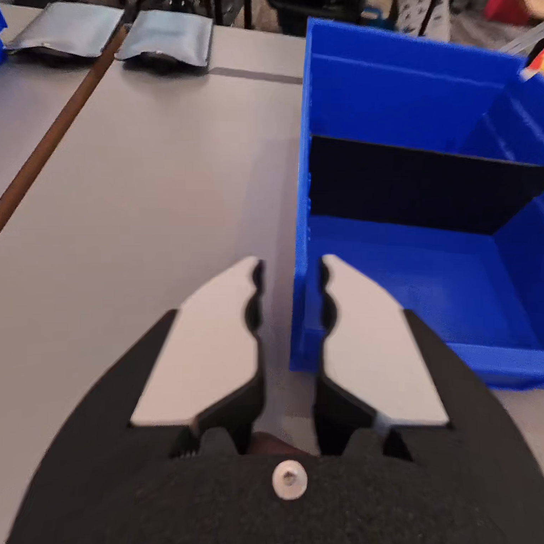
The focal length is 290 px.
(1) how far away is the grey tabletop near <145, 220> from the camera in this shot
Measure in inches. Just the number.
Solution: 9.9
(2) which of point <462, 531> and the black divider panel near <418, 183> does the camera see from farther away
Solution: black divider panel near <418, 183>
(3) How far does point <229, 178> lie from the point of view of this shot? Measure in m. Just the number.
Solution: 0.288
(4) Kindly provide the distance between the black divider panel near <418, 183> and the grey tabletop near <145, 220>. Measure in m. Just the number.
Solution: 0.226
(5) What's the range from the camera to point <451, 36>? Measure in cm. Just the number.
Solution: 273.8
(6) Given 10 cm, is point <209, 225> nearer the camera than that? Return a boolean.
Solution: false
